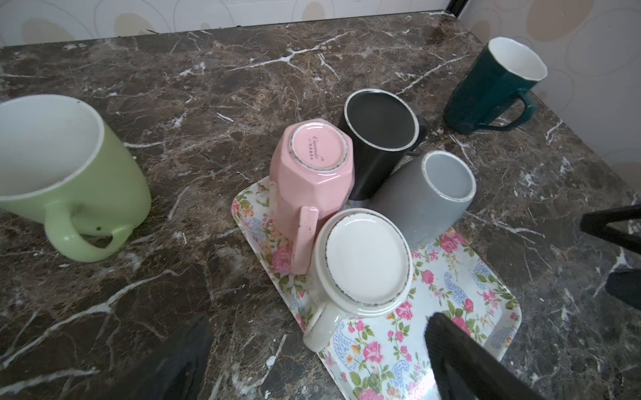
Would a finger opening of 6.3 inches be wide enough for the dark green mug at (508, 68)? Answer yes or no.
yes
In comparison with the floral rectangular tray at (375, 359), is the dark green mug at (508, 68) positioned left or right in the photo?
right
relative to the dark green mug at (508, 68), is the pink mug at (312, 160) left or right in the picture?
left
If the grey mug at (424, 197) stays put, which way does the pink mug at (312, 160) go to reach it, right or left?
right
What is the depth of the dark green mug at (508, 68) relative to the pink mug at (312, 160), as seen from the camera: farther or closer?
farther
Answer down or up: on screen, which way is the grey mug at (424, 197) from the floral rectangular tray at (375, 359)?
up
